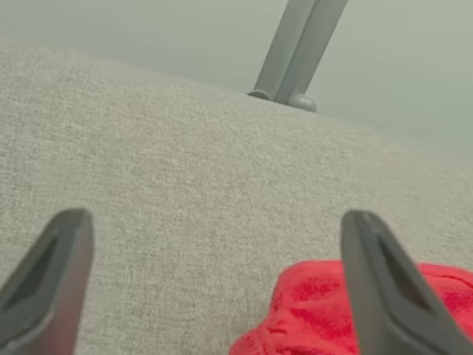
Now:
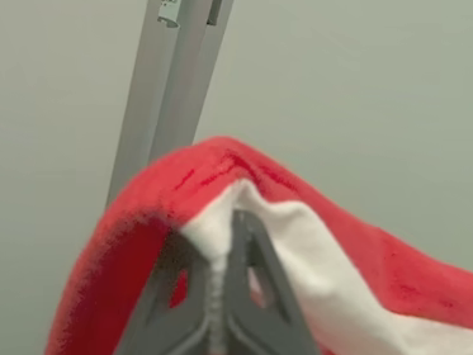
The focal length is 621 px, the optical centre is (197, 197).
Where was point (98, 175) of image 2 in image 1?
[276, 3]
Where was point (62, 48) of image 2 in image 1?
out of view
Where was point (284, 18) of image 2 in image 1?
out of view
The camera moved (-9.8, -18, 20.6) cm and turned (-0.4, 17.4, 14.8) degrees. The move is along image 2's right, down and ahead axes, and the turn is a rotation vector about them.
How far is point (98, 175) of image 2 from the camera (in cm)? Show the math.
In image 1: (276, 3)
Lens distortion: small
With the camera's turn undone = (276, 3) rotated by (0.4, -17.4, -14.8) degrees = (33, 5)
Parallax in y = 5 − 175 = -170 px
Pixels from centre = 5 − 197 = -192 px
Depth = (focal length × move down − pixels from centre × move ahead) ÷ parallax = (621 × (-18) − (-192) × 20.6) ÷ (-170) = (-11178 − (-3955.2)) ÷ (-170) = -7222.8 ÷ (-170) = 42.5 cm
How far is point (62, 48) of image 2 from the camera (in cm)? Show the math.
In image 1: out of view, so can't triangulate
Estimated depth ≈ 36.7 cm
